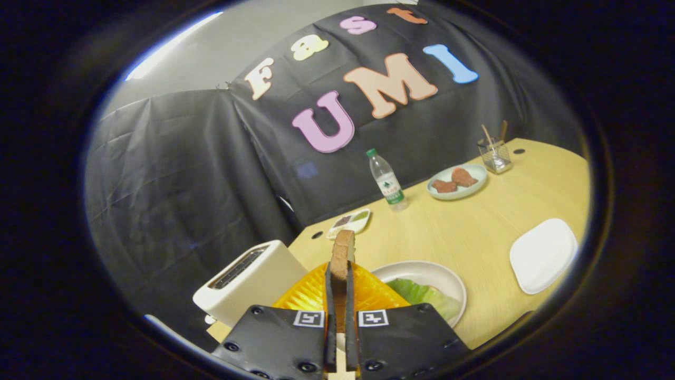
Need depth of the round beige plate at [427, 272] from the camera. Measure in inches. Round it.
9
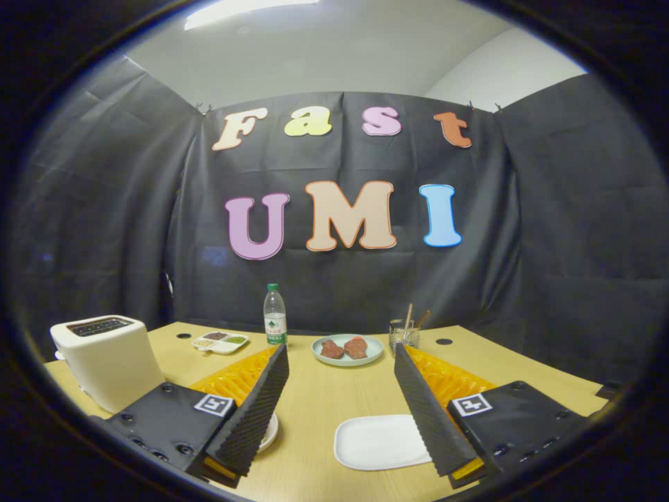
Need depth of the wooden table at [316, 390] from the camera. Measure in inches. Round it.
16
